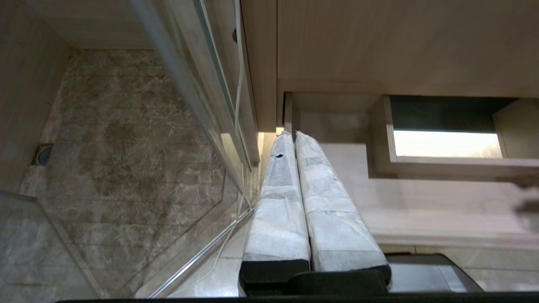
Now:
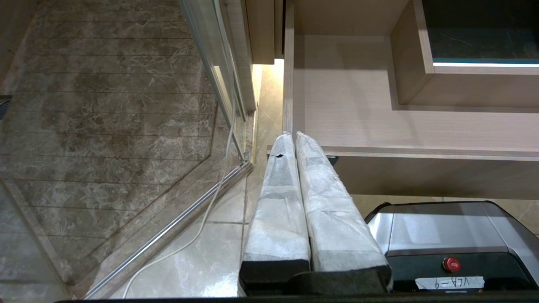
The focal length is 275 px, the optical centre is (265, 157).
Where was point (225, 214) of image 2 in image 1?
[235, 251]
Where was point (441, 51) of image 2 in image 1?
[411, 123]
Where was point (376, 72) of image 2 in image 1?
[356, 145]
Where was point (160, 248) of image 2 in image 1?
[182, 280]
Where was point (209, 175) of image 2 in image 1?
[222, 219]
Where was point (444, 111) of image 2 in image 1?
[408, 180]
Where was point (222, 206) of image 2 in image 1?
[232, 244]
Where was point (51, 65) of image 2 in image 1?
[84, 117]
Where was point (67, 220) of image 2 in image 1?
[105, 256]
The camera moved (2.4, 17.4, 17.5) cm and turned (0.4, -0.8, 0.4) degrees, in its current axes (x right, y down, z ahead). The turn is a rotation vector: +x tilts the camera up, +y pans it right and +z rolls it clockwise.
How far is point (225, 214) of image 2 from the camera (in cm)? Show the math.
Same point in image 1: (235, 251)
Lens distortion: small
Without the rotation = (235, 251) rotated by (-0.4, 0.8, -0.4) degrees = (239, 253)
Disparity in y = 253 - 214 = 39 px
Pixels from centre = 253 - 157 = 96 px
Depth = (focal length * move down - pixels from centre * move ahead) / disparity = (275 * 17.4 - 96 * 17.5) / 39 = (4785 - 1680) / 39 = 3105 / 39 = 79.6 cm
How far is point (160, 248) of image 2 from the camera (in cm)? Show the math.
Same point in image 1: (182, 280)
Lens distortion: small
Without the rotation = (182, 280) rotated by (-0.4, 0.8, -0.4) degrees = (187, 282)
Disparity in y = 282 - 248 = 34 px
Pixels from centre = 282 - 157 = 125 px
Depth = (focal length * move down - pixels from centre * move ahead) / disparity = (275 * 17.4 - 125 * 17.5) / 34 = (4785 - 2187.5) / 34 = 2597.5 / 34 = 76.4 cm
